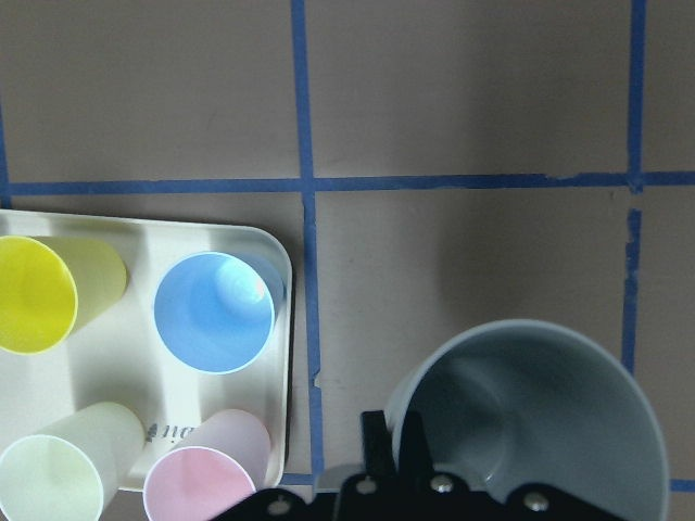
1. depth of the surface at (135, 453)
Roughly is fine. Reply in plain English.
From the viewpoint of this photo, the surface at (135, 453) is 393mm away.
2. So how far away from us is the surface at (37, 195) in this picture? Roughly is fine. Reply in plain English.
The distance from the camera to the surface at (37, 195) is 394mm.
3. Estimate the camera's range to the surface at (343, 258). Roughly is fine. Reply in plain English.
The range from the camera to the surface at (343, 258) is 387mm.
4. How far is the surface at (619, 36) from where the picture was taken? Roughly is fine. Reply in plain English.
In camera coordinates, the surface at (619, 36) has a depth of 353mm.
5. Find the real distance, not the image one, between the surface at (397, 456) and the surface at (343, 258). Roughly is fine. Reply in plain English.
distance from the surface at (397, 456) to the surface at (343, 258) is roughly 263mm
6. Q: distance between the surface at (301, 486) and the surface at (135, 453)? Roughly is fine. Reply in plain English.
The segment joining the surface at (301, 486) and the surface at (135, 453) has a length of 134mm.
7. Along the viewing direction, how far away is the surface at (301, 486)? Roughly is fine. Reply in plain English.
From where the picture was taken, the surface at (301, 486) is about 415mm away.
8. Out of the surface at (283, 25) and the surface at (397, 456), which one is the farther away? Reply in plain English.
Depth comparison of the surface at (283, 25) and the surface at (397, 456): the farther is the surface at (283, 25).
